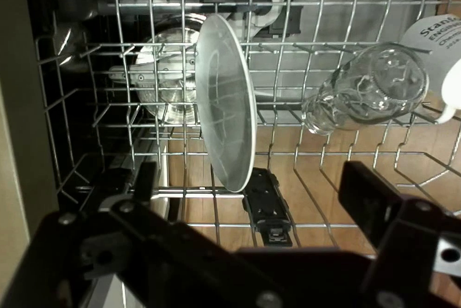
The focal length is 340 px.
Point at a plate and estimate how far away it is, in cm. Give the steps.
Pixel: (225, 96)
Endpoints: (212, 15), (239, 190)
Span in the image = sqrt((239 - 212)**2 + (190 - 15)**2) = 177 px
Actual span ~ 18.6 cm
Distance = focal length * actual span / span in the image = 340 * 18.6 / 177 = 35.7 cm
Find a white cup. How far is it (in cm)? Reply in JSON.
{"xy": [443, 35], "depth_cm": 38.2}
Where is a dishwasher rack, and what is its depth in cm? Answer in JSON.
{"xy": [106, 134], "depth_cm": 51.1}
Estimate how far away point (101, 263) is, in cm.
11.4
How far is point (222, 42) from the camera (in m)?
0.349
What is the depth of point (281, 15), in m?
0.468
